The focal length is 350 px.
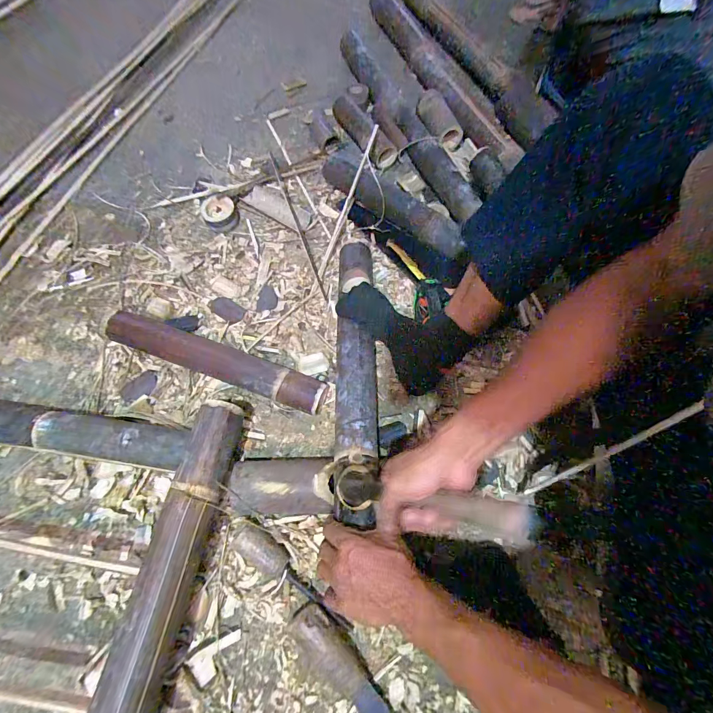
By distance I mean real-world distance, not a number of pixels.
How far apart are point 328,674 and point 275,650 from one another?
0.08 metres

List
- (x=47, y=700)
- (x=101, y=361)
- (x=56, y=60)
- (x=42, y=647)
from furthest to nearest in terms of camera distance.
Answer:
(x=56, y=60) > (x=101, y=361) > (x=42, y=647) > (x=47, y=700)

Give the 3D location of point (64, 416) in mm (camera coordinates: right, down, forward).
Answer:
(-440, 91, 527)

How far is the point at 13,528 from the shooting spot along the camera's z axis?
1.691ft

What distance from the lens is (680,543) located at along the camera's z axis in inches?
11.50

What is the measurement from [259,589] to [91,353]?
19.84 inches

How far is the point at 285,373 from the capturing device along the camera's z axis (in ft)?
1.88

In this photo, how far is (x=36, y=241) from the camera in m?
0.73

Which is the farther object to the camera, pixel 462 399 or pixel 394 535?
pixel 462 399

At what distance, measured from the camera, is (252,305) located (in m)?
0.70

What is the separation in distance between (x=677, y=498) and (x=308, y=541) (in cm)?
43.3

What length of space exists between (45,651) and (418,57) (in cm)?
141.9

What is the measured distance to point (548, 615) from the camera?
305 mm

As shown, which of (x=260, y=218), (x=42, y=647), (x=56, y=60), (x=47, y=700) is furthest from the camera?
(x=56, y=60)

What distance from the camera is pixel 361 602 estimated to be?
37.3 centimetres

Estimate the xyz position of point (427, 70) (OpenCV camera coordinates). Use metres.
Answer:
(0.200, -0.799, 0.977)

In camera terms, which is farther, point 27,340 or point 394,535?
point 27,340

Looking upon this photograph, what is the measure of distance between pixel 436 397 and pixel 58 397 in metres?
0.66

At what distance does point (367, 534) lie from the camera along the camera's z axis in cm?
41.1

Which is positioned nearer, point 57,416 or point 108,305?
point 57,416

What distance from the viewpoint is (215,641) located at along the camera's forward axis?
1.554 feet

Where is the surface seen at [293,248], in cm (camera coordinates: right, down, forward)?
(-13.6, -23.3, 75.5)

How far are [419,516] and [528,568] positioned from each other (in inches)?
4.35
